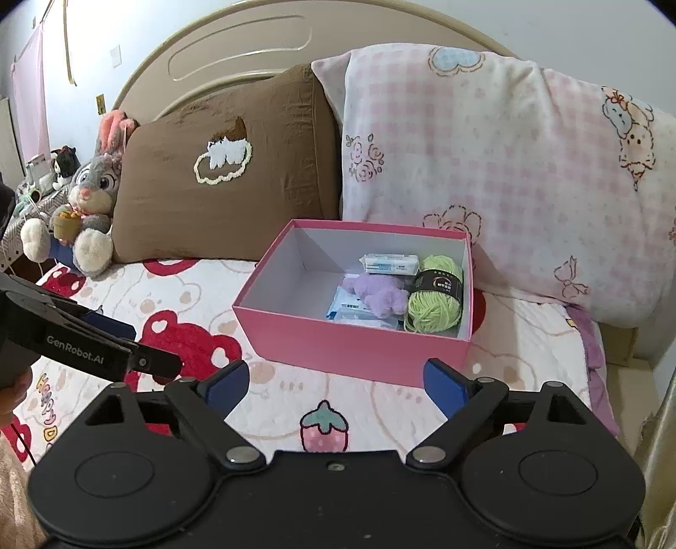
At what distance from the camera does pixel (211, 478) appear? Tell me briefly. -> The range from the camera to pixel (211, 478) is 4.9 cm.
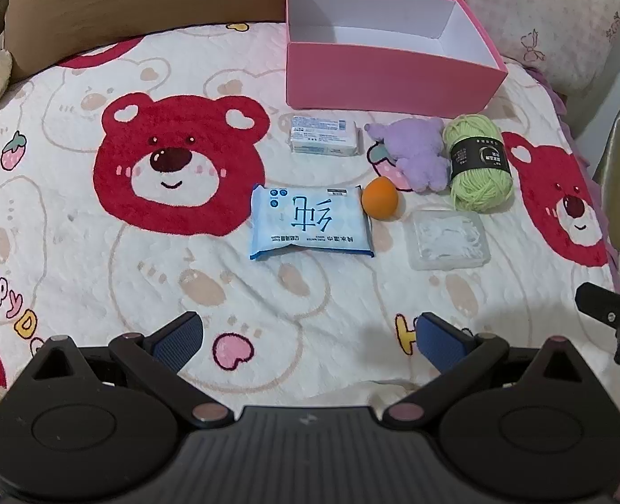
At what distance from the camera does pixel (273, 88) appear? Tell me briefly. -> The range from the camera to pixel (273, 88) is 41.6 cm.
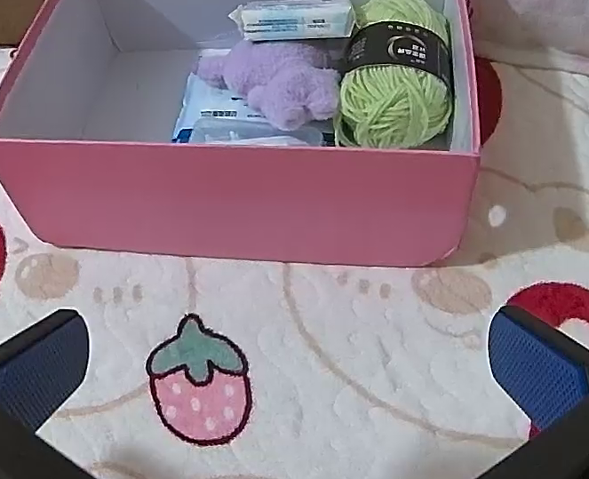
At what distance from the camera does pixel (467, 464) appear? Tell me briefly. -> The range from the camera to pixel (467, 464) is 34.0 cm.
